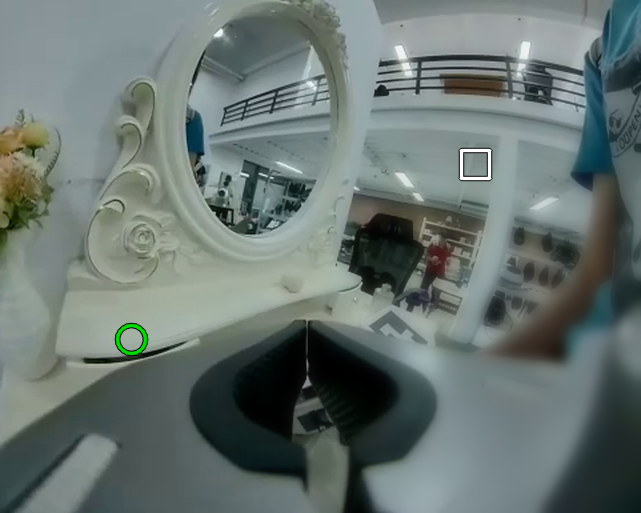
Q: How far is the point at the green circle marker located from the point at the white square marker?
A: approx 168.5 in
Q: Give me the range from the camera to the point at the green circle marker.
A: Roughly 7.2 in from the viewpoint.
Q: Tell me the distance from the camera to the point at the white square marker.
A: The camera is 111.2 in from the point at the white square marker.
